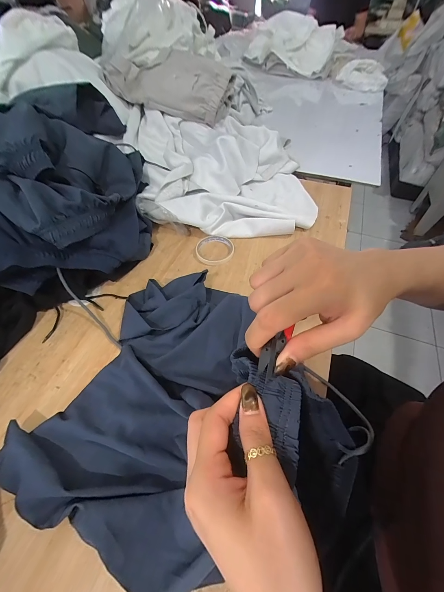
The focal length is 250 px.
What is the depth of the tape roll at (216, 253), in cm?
58.2
